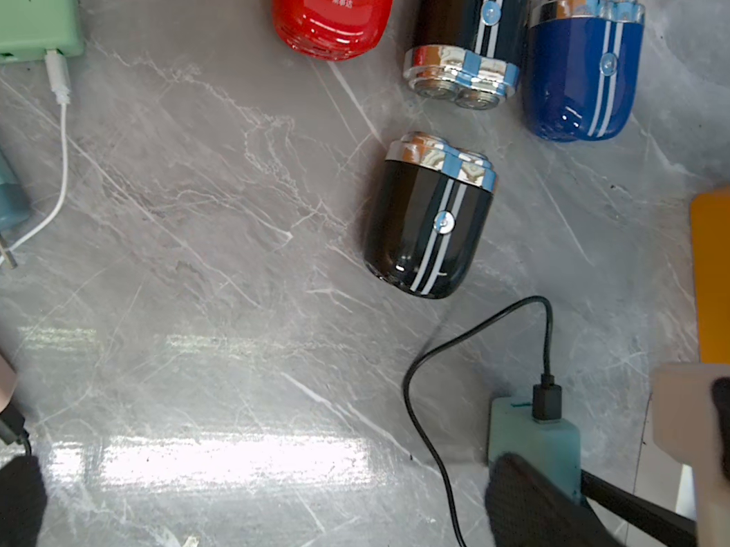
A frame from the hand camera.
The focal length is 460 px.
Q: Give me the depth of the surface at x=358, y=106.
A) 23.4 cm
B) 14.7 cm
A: A
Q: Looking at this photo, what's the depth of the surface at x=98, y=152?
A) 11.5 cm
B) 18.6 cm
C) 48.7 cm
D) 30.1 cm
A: B
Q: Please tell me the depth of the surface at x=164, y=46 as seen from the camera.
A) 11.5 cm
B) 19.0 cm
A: B
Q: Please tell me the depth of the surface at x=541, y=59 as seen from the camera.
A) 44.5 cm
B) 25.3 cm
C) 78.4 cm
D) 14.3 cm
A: B
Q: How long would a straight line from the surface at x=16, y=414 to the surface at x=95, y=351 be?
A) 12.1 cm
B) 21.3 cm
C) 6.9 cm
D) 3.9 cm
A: D
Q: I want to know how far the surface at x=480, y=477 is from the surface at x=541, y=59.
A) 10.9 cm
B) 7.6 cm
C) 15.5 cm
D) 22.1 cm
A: D
